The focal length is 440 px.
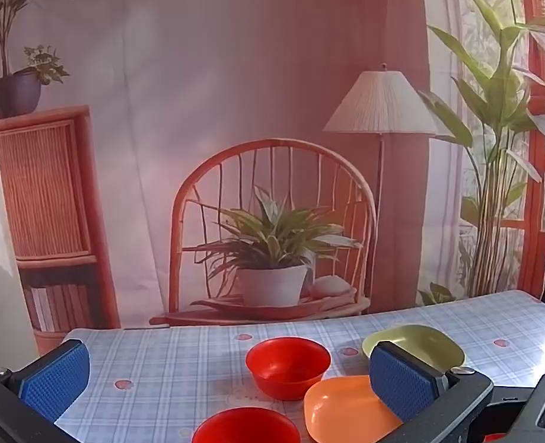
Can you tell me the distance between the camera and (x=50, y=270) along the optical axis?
0.807m

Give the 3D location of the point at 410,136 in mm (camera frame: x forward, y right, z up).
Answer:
(846, 277, 169)

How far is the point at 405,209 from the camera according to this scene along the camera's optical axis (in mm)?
892

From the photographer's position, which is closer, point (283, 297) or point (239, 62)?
point (239, 62)

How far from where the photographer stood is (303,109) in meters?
0.800

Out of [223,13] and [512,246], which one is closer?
[223,13]

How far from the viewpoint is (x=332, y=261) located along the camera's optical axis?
89.8 cm

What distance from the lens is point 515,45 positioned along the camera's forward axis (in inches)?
32.51

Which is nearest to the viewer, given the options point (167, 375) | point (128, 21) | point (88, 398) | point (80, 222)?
point (88, 398)

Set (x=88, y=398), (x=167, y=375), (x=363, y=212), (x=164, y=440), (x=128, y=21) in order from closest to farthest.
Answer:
(x=164, y=440)
(x=88, y=398)
(x=167, y=375)
(x=128, y=21)
(x=363, y=212)

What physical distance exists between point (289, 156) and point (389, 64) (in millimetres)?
268

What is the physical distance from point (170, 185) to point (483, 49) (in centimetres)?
70.7

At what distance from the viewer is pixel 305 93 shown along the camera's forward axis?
2.602ft

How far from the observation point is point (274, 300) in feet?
2.937

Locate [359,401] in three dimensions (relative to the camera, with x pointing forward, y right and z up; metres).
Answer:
(0.552, 0.120, -0.238)

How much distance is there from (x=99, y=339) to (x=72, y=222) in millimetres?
231

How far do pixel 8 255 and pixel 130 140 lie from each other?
705 mm

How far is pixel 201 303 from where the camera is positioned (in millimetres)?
881

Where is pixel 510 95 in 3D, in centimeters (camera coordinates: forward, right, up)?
(85.5, 53.3, 28.0)

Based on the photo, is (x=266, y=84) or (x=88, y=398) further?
(x=266, y=84)

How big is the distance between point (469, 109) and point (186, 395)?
767 mm

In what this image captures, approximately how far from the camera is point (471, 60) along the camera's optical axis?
2.696 ft

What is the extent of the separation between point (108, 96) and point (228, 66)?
0.729 feet
